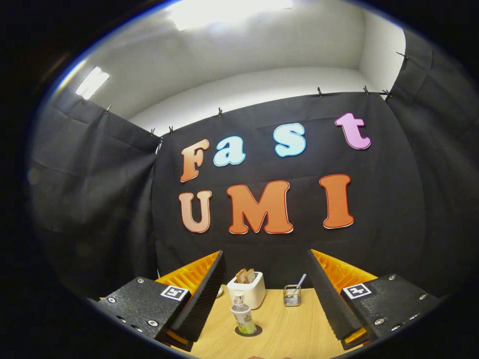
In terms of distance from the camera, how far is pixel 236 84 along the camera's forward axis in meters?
1.769

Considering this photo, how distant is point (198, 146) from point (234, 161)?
35.5 cm

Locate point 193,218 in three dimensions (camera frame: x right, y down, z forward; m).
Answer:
(-0.281, 0.255, 0.928)

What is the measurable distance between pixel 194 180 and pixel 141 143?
2.506 feet

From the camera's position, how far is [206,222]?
876mm

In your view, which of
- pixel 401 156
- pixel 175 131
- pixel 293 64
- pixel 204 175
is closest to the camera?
pixel 401 156

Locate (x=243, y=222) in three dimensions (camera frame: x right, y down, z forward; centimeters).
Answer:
(1.6, 24.0, 77.2)

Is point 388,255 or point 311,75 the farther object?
point 311,75

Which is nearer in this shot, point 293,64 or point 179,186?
point 179,186

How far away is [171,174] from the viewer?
114.9 centimetres

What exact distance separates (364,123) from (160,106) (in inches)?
110.97

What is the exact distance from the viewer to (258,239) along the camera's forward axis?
2.373 feet

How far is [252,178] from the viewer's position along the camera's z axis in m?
0.823

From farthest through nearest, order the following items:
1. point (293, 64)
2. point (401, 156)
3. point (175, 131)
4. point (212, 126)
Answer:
1. point (293, 64)
2. point (175, 131)
3. point (212, 126)
4. point (401, 156)

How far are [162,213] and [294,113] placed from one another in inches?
45.70

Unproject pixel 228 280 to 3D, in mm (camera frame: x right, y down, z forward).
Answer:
(-84, 617, 717)

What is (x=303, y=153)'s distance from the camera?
0.757 m

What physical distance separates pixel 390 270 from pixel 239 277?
2.394ft

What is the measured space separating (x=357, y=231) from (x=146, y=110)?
3.483 metres

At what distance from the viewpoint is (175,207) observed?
3.378 ft

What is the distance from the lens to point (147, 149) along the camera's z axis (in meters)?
1.318

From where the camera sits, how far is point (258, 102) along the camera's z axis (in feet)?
3.392

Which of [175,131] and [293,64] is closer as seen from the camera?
[175,131]
